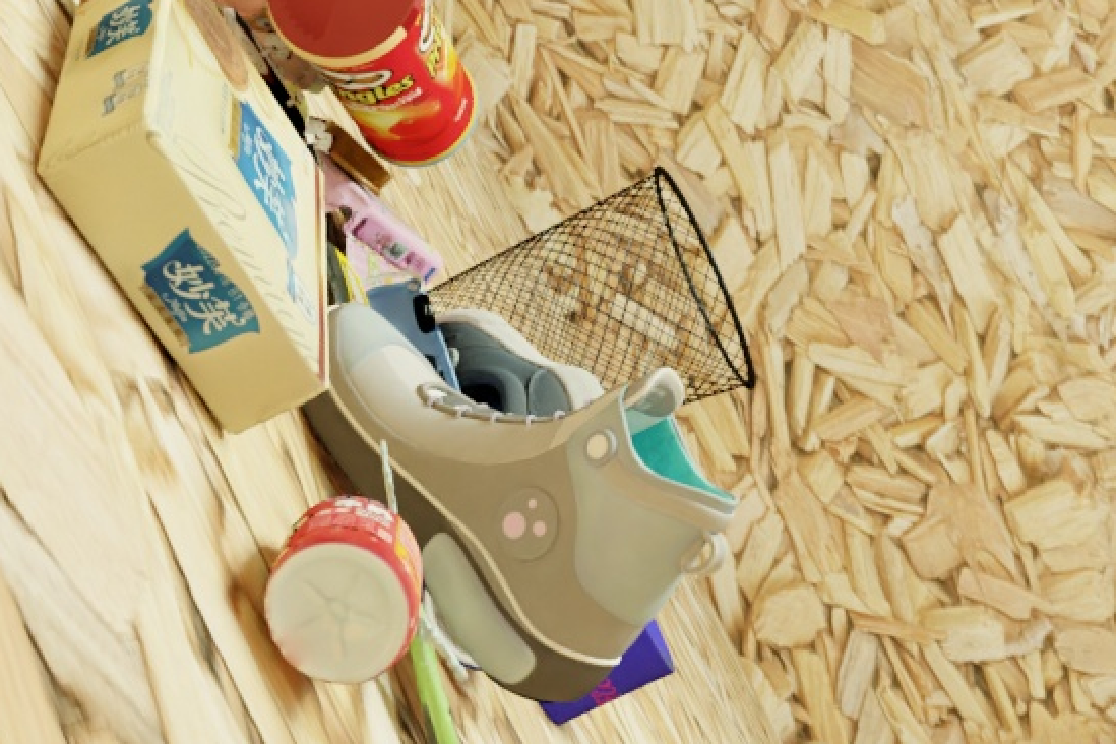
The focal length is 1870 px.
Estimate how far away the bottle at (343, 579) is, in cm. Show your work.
Opposite edges: (343, 496), (343, 684)
Physical size across the line of sight ≈ 7.8 cm
Size in the image = 684 − 496 = 188 px
Distance from the camera = focal length × physical size ÷ size in the image = 1870 × 7.8 ÷ 188 = 77.6 cm
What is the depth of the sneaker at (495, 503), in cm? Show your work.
Opposite edges: (357, 490), (726, 492)
Physical size across the line of sight ≈ 18.3 cm
Size in the image = √((726 − 357)² + (492 − 490)²) = 369 px
Distance from the camera = focal length × physical size ÷ size in the image = 1870 × 18.3 ÷ 369 = 92.7 cm
